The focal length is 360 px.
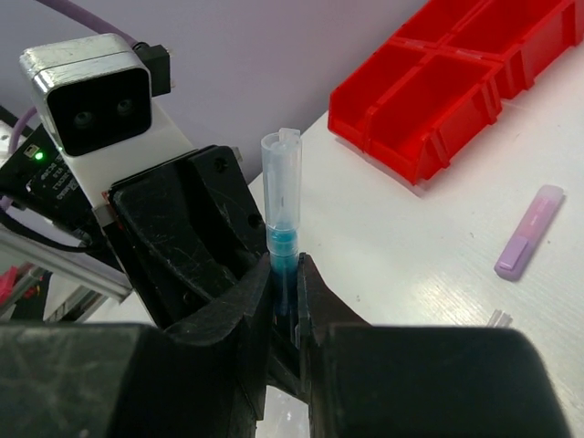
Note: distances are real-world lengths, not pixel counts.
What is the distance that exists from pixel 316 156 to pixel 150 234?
1.822 feet

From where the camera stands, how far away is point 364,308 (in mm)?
452

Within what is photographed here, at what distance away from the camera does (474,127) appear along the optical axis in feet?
1.598

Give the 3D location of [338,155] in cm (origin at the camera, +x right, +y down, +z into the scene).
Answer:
(7.1, -11.0, 64.9)

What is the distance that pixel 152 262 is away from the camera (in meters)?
0.162

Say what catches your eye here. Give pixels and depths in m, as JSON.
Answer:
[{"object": "cap", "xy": [281, 182], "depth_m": 0.109}, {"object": "purple marker", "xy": [529, 234], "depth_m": 0.378}]

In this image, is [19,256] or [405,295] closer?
[405,295]

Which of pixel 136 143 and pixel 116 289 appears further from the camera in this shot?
pixel 116 289

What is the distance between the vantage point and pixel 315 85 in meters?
0.759

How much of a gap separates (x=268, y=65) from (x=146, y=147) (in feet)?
1.906

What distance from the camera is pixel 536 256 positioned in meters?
0.373

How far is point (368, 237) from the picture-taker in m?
0.510

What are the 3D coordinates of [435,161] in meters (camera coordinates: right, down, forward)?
(0.184, -0.075, 0.484)

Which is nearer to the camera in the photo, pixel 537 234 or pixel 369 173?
pixel 537 234

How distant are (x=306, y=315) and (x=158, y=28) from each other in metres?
0.649

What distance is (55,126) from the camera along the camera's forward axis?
0.462 feet

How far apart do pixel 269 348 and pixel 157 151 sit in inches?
4.46

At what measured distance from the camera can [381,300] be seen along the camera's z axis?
445 mm
